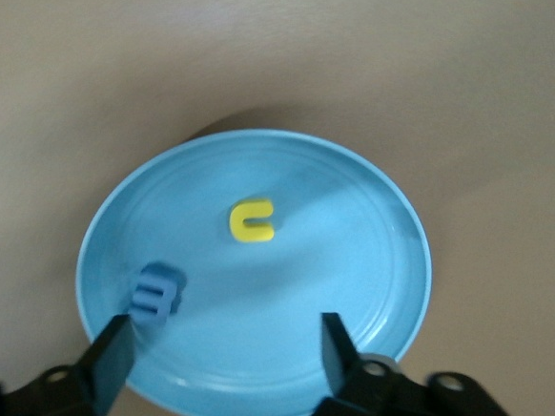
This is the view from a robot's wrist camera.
Prompt: If the camera were centred on the small yellow letter at (x=249, y=218) and should pan to centre the blue letter at (x=154, y=294), which pan direction would be an error, left or right?
Response: right

Prompt: If you stuck a marker halfway between the blue letter at (x=154, y=294) and the small yellow letter at (x=249, y=218), which side of the marker would the small yellow letter at (x=249, y=218) be on, right or left?
Response: right

Prompt: If this photo were flipped upside down, would the small yellow letter at (x=249, y=218) appear below the blue letter at (x=154, y=294)?
Response: yes

